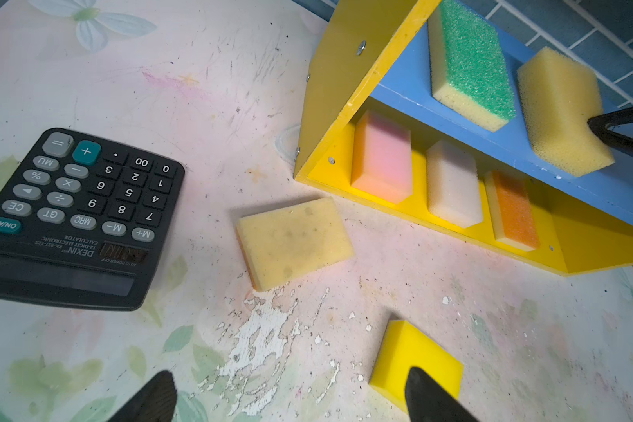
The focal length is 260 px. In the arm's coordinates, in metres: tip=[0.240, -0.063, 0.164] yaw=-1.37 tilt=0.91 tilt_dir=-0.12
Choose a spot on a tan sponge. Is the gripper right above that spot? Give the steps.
Tan sponge: at (294, 242)
Spot straight below the gripper: (215, 359)
Offset right in the image ~ 0.068 m
Offset up in the image ~ 0.102 m
Image right, in the arm's axes = (cos(yaw), sin(yaw)) = (cos(-1.37), sin(-1.37)) = (0.199, -0.980)
Image up, in the arm's axes = (-sin(yaw), cos(yaw)) = (0.980, 0.199)
Move = offset right * image right + offset up * image up = 0.068 * (0.199, -0.980) + 0.102 * (0.980, 0.199) = (0.113, -0.046) m
Goal = tip + move = (0.240, -0.063) + (0.113, -0.046) = (0.353, -0.109) m
Length of the move = sqrt(0.113**2 + (-0.046)**2) = 0.122 m
Lined up (within 0.02 m)? 0.122 >= 0.02, so no
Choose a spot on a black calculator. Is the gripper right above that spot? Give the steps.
Black calculator: at (77, 211)
Spot straight below the gripper: (215, 359)
Offset right in the image ~ -0.120 m
Offset up in the image ~ 0.105 m
Image right, in the arm's axes = (cos(yaw), sin(yaw)) = (cos(-1.37), sin(-1.37)) = (0.199, -0.980)
Image up, in the arm's axes = (-sin(yaw), cos(yaw)) = (0.980, 0.199)
Move = offset right * image right + offset up * image up = -0.120 * (0.199, -0.980) + 0.105 * (0.980, 0.199) = (0.079, 0.138) m
Goal = tip + move = (0.240, -0.063) + (0.079, 0.138) = (0.319, 0.075) m
Length of the move = sqrt(0.079**2 + 0.138**2) = 0.159 m
Lined up (within 0.02 m)? 0.159 >= 0.02, so no
